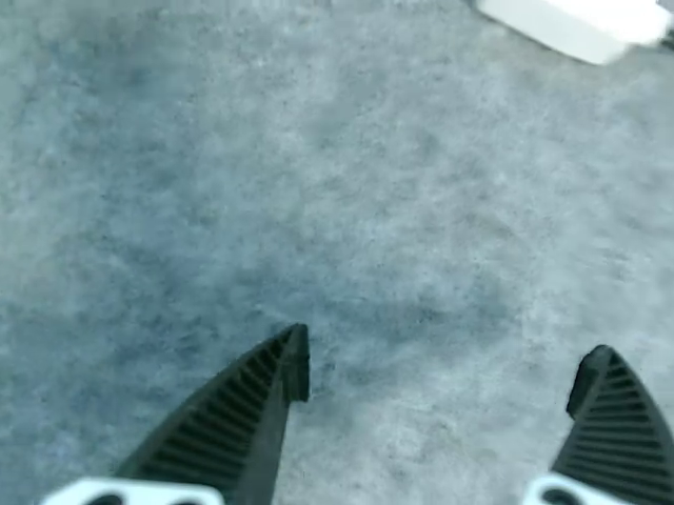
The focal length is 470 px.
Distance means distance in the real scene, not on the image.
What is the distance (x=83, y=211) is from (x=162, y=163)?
0.027 m

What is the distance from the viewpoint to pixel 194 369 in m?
0.135

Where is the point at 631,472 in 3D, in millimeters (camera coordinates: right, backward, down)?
(47, -79, 37)

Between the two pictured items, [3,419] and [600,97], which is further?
[600,97]

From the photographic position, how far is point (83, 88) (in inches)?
5.97

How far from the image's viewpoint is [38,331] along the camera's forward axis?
0.448ft

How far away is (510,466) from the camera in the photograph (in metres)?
0.134

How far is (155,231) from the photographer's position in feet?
0.471

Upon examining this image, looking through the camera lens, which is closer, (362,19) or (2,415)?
(2,415)

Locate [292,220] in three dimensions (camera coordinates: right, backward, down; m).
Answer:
(-0.017, -0.145, -0.010)

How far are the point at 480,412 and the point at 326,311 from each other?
53 mm

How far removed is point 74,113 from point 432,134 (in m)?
0.113

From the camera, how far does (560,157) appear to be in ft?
0.499

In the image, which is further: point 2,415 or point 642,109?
point 642,109

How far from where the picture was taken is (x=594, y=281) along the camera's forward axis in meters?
0.145

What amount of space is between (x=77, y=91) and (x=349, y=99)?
0.283 ft

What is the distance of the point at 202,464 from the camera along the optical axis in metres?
0.083

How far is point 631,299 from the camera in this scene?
14.4 centimetres

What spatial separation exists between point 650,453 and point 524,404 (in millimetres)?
55

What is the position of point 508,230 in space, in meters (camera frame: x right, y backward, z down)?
(0.049, -0.147, -0.007)
